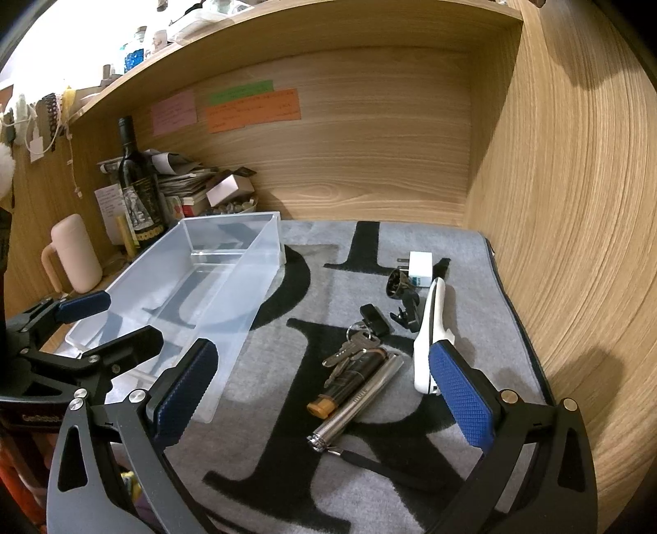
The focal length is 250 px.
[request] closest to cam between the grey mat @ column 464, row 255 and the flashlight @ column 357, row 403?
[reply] The flashlight.
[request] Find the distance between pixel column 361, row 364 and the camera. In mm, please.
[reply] 200 mm.
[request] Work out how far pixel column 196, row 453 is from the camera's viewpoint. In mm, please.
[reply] 145 mm.
